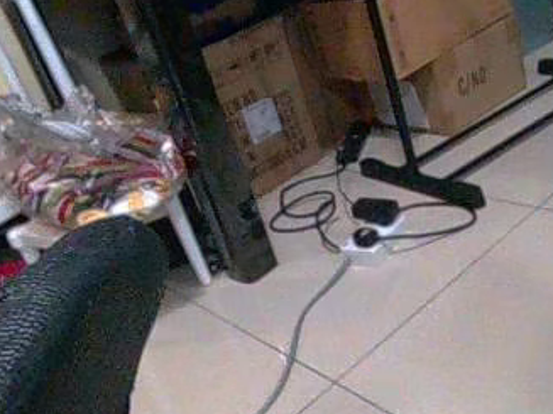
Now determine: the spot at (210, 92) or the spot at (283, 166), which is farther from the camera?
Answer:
The spot at (283, 166), I'd say.
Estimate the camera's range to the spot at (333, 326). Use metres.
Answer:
Close to 1.1 metres.
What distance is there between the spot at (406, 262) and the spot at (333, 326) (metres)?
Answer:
Close to 0.2 metres.
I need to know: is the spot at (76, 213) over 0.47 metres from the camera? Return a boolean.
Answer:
true
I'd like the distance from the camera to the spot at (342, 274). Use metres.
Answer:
Around 1.2 metres.
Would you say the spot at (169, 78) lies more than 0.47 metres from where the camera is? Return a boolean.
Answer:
true
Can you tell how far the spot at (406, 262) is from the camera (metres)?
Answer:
About 1.2 metres from the camera.
